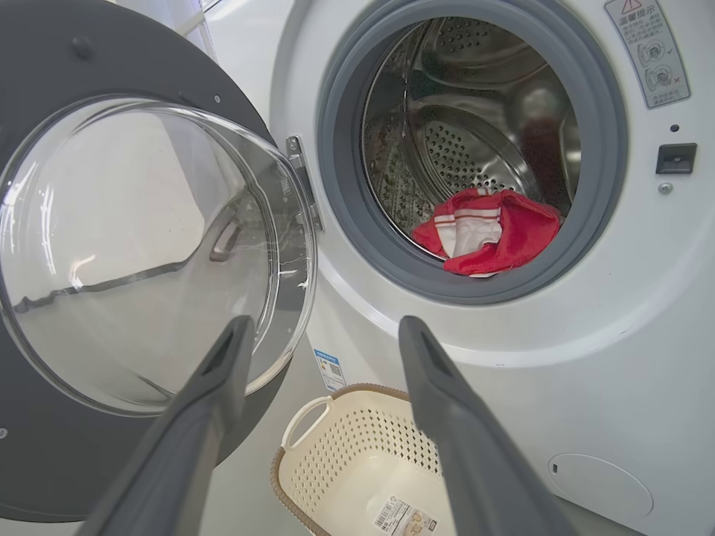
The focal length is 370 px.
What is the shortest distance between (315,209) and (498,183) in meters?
0.340

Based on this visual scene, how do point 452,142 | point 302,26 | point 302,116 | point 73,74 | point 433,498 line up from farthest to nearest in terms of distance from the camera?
point 452,142
point 433,498
point 302,116
point 302,26
point 73,74

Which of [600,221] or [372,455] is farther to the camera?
[372,455]

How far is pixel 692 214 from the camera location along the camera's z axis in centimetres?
27.1

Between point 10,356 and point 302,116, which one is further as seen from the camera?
point 302,116

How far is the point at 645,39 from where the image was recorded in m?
0.241

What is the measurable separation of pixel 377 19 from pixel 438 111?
1.053 ft

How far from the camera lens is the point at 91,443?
0.754ft

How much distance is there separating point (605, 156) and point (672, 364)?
180mm

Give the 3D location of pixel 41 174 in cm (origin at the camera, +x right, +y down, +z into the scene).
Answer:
(-20.6, -6.1, 20.9)

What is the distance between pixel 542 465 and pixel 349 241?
36.6cm

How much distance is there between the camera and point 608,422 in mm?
376

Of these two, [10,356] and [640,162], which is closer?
[10,356]

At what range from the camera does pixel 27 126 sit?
20.2 centimetres

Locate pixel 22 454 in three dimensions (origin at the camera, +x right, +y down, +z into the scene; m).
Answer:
(-0.204, 0.115, 0.192)

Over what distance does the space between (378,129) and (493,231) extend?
0.850 ft

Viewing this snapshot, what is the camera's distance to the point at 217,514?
1.775 ft

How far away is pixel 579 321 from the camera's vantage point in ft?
1.196

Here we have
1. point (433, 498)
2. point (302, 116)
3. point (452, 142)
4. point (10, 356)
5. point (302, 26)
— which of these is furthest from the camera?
point (452, 142)

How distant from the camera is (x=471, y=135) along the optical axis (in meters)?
0.631

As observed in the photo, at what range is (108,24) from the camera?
0.247m

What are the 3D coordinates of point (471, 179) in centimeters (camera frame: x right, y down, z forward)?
(20.1, -15.6, 65.9)

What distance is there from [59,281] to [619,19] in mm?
412
